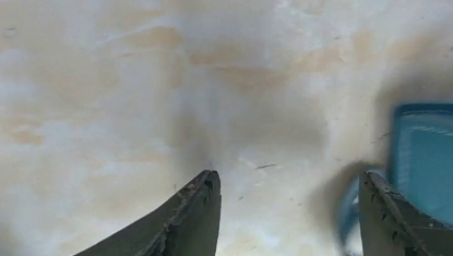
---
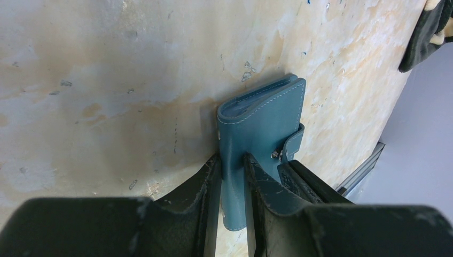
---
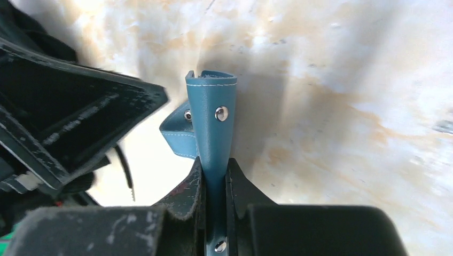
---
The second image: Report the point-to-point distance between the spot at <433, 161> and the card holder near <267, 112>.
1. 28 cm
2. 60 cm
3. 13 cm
2.
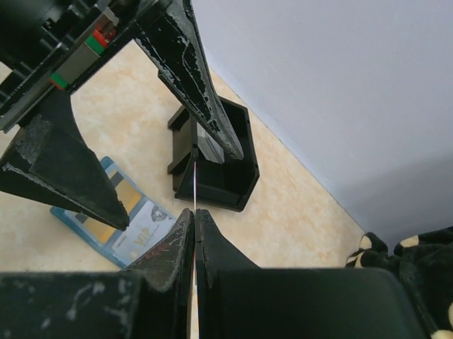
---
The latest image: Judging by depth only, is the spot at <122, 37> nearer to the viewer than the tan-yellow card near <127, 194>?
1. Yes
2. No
1.
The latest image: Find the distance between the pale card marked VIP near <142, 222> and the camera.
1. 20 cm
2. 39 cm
2.
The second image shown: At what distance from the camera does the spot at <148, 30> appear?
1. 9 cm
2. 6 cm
1.
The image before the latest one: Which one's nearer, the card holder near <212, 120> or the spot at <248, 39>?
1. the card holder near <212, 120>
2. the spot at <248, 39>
1.
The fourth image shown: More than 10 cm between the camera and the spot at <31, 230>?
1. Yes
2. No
1.
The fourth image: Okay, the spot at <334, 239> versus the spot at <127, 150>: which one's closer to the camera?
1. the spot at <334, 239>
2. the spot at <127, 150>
2.
